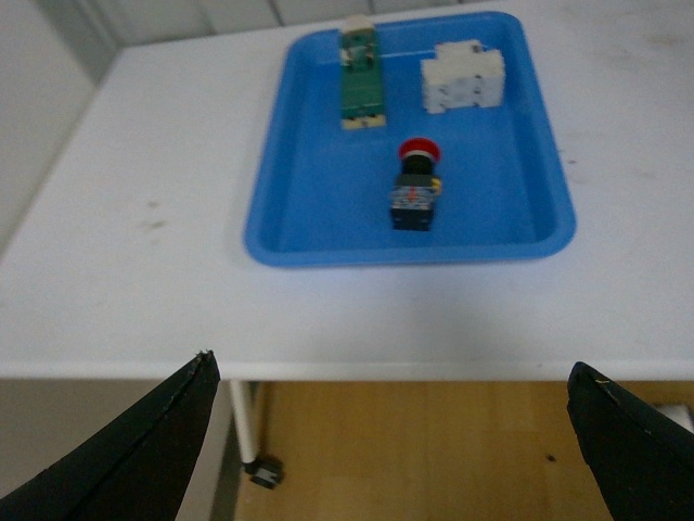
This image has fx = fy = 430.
[request] how far pixel (76,40) from the button at (414,190)
(in centimeters)
[reply] 51.4 centimetres
[request] Which is closest to the camera between pixel (76,40) and pixel (166,339)?
[reply] pixel (166,339)
[request] What's the depth of pixel (290,237) in this frame (centimeters)?
[reply] 40.1 centimetres
[request] is pixel (447,102) behind the button at (414,190) depth-wise
Yes or no?
[reply] yes
[request] distance from camera to pixel (185,340) (centimeters)?
[reply] 36.2 centimetres
[request] Guess how far pixel (285,325) is from the lens. (in centimeters)
[reply] 35.4 centimetres
[request] Find the distance between pixel (508,201) and the camera. (in centimeters)
[reply] 38.0 centimetres
